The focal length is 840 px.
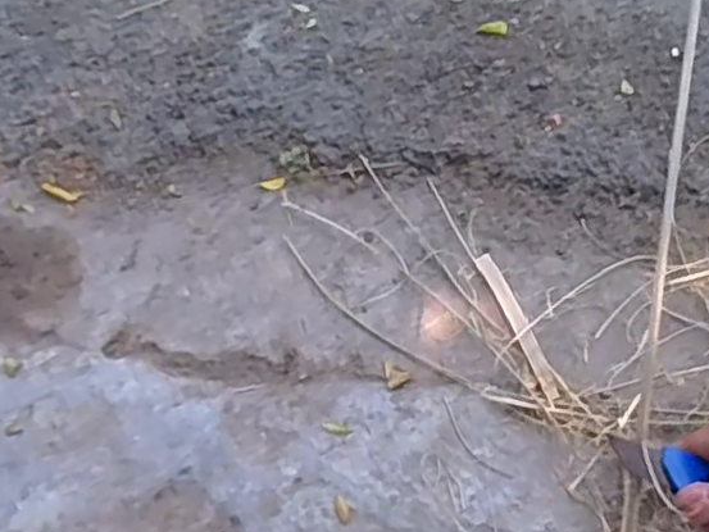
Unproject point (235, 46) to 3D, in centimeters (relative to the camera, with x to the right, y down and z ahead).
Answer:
(-20.2, -38.9, 160.2)

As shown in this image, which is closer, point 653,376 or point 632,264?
point 653,376

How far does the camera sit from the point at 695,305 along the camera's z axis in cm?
116.5

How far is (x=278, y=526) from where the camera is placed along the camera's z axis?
107.8 centimetres

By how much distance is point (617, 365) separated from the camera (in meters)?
1.119

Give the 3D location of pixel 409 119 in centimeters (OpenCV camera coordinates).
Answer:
(9.7, -24.3, 142.7)

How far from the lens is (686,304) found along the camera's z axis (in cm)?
117.1

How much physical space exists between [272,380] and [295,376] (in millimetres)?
33

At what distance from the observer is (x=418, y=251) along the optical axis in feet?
4.324

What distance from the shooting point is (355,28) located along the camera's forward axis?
158.3cm

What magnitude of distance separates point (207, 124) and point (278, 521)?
0.729 meters

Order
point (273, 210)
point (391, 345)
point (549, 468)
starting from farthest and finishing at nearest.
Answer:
point (273, 210)
point (391, 345)
point (549, 468)

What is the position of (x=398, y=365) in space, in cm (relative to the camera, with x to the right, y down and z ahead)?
(6.5, 14.5, 121.3)

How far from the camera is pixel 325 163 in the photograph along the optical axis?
144.0cm

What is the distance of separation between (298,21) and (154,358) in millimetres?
693

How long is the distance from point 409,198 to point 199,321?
1.237 feet

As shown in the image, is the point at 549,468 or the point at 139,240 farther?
the point at 139,240

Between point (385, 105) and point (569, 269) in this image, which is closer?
point (569, 269)

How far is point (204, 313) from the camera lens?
1.339 m

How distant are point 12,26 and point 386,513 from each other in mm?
1200

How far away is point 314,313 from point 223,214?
0.266m

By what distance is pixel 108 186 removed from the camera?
4.974ft

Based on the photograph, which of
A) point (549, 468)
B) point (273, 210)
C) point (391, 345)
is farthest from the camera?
point (273, 210)
